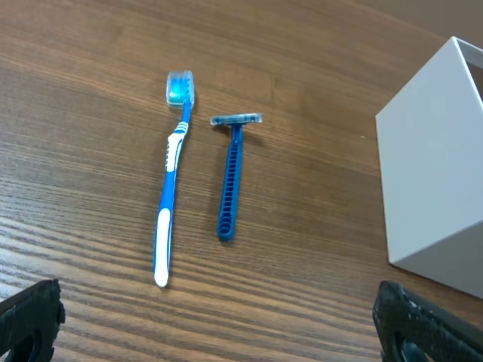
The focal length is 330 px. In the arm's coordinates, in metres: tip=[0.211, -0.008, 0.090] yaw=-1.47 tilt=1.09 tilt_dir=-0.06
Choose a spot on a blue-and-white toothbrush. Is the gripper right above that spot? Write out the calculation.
Blue-and-white toothbrush: at (180, 88)
Where the gripper would land: (161, 348)
Error right in the picture: about -0.008 m (measured in the arm's xy plane; from this camera angle, the point appears right of the landing spot)
Error up in the picture: about 0.200 m
Picture right, in the arm's axes = (cos(yaw), sin(yaw)) = (cos(-1.47), sin(-1.47)) = (0.101, -0.995)
Picture up, in the arm's axes = (-sin(yaw), cos(yaw)) = (0.995, 0.101)
Move = error right * picture right + error up * picture up = -0.008 * (0.101, -0.995) + 0.200 * (0.995, 0.101) = (0.198, 0.028) m
Goal = tip + move = (0.211, -0.008) + (0.198, 0.028) = (0.409, 0.020) m
Length of the move = sqrt(0.198^2 + 0.028^2) = 0.200 m
Lined up (within 0.02 m)? 0.200 >= 0.02, so no
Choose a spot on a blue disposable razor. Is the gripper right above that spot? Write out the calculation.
Blue disposable razor: at (235, 121)
Where the gripper would land: (161, 348)
Error right in the picture: about 0.042 m
Error up in the picture: about 0.174 m
Picture right, in the arm's axes = (cos(yaw), sin(yaw)) = (cos(-1.47), sin(-1.47)) = (0.101, -0.995)
Picture up, in the arm's axes = (-sin(yaw), cos(yaw)) = (0.995, 0.101)
Move = error right * picture right + error up * picture up = 0.042 * (0.101, -0.995) + 0.174 * (0.995, 0.101) = (0.177, -0.024) m
Goal = tip + move = (0.211, -0.008) + (0.177, -0.024) = (0.388, -0.032) m
Length of the move = sqrt(0.177^2 + (-0.024)^2) = 0.179 m
Lined up (within 0.02 m)? 0.179 >= 0.02, so no
